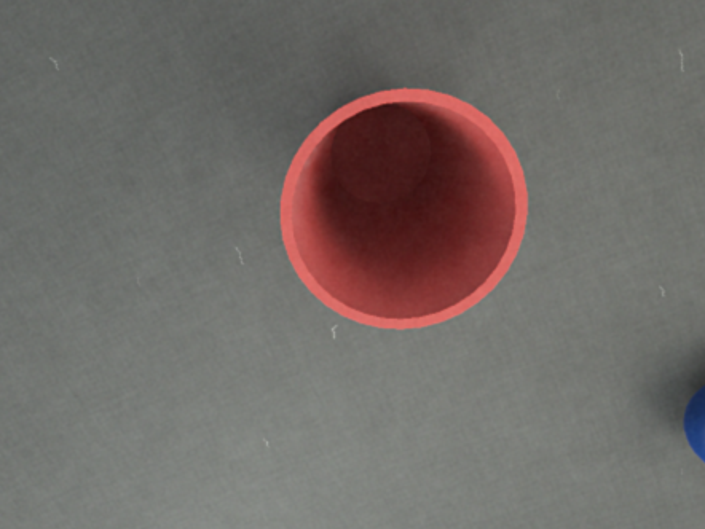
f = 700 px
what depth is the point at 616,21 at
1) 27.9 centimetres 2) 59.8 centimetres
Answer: 1
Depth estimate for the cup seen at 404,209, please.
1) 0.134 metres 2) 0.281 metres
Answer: 2
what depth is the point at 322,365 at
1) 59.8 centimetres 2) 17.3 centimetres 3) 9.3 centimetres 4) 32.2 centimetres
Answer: 4
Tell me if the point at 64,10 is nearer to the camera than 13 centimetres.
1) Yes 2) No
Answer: 2
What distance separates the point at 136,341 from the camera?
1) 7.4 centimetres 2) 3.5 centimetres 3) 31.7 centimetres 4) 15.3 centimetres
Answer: 3
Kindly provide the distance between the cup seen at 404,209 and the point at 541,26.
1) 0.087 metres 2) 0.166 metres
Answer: 1
